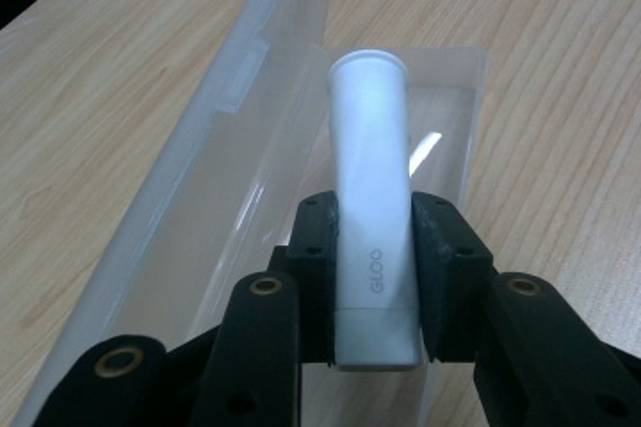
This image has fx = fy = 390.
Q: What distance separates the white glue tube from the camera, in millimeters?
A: 84 mm from the camera.
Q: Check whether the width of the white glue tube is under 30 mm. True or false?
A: True
